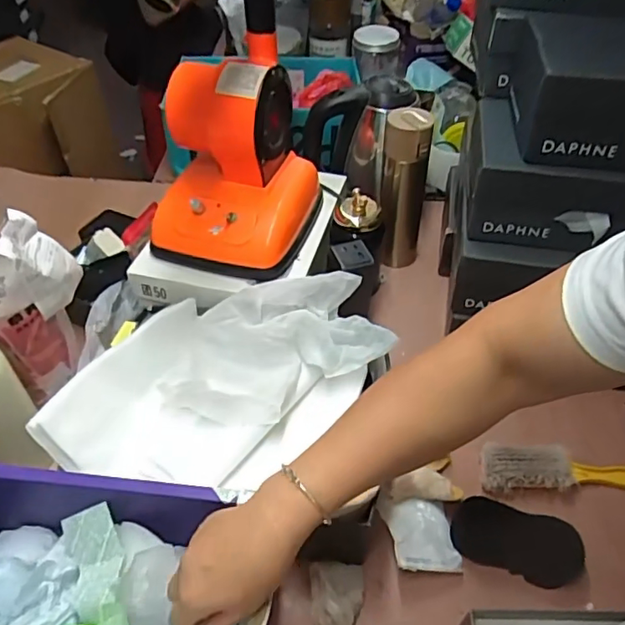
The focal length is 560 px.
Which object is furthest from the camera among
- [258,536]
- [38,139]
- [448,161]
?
[38,139]

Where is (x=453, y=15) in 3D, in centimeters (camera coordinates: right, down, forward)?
(30.3, -63.5, 120.8)

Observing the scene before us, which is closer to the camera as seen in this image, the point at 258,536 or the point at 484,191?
the point at 258,536

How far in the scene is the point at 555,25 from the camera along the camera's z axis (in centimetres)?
60.1

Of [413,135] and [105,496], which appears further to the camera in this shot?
[413,135]

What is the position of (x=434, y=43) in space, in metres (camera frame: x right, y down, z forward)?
(0.269, -0.588, 1.238)

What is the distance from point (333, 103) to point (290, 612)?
2.251 ft

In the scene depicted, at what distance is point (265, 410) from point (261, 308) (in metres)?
0.13

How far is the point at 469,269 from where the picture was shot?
0.63 metres

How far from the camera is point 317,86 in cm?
105.1

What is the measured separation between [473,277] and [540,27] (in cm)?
27.5

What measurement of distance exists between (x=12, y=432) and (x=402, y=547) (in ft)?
1.36

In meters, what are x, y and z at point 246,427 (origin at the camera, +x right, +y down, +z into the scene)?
(-0.069, 0.121, 0.589)

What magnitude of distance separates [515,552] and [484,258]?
316 mm

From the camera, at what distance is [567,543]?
55.4cm

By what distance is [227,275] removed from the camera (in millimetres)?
710

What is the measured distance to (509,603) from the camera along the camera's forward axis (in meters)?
0.55

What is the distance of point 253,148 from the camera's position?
687 mm

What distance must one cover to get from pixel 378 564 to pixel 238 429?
0.653ft

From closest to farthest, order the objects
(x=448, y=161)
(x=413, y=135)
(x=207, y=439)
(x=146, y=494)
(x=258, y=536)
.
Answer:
1. (x=258, y=536)
2. (x=146, y=494)
3. (x=207, y=439)
4. (x=413, y=135)
5. (x=448, y=161)

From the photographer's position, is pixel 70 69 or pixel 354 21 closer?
pixel 354 21

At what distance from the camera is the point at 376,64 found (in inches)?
49.45

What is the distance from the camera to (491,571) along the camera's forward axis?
22.29 inches
